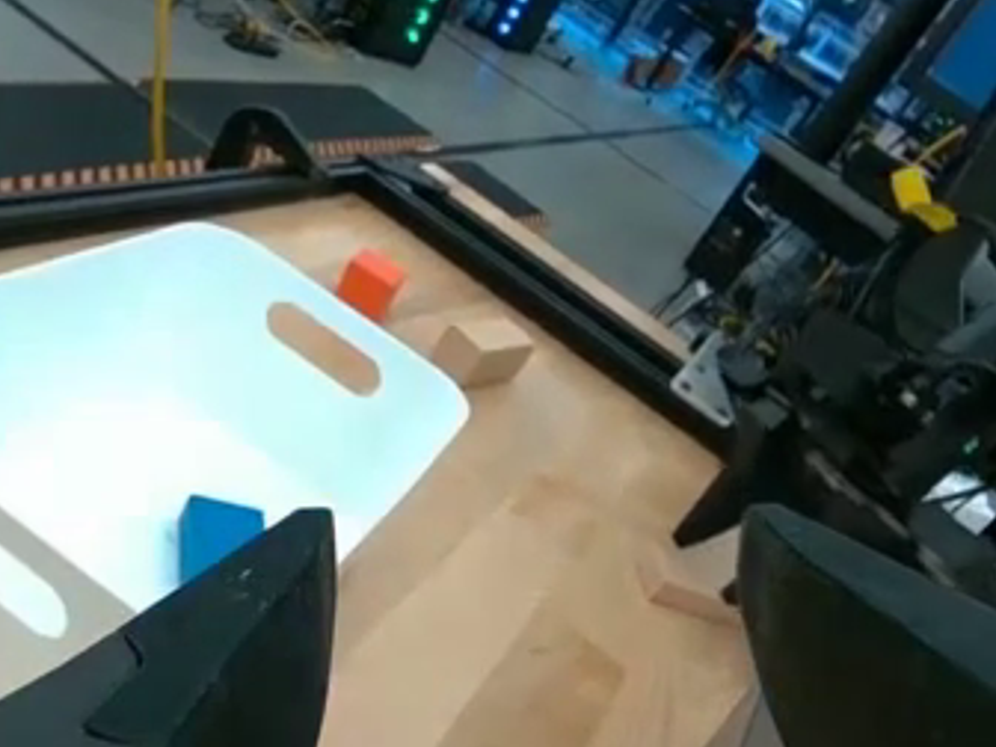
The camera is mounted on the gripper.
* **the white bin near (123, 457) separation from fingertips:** 30 cm.
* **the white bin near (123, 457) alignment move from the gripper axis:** Left by 13 cm, down by 10 cm.
